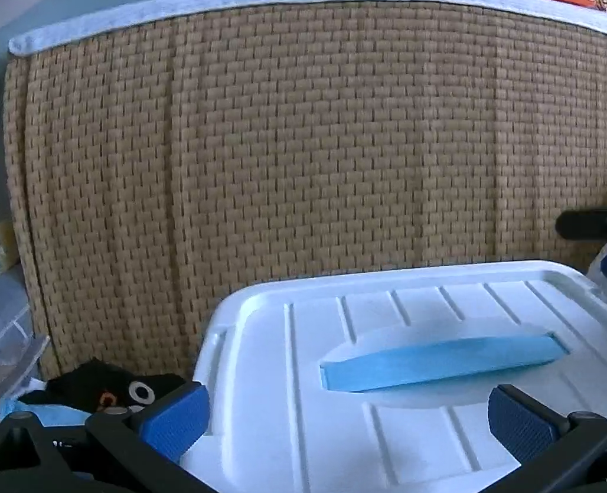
* **depth at the white lid @ 431,357:** 20.8cm
* **depth at the woven panel @ 355,150:** 42.0cm
* **depth at the spot at 192,163:** 40.9cm
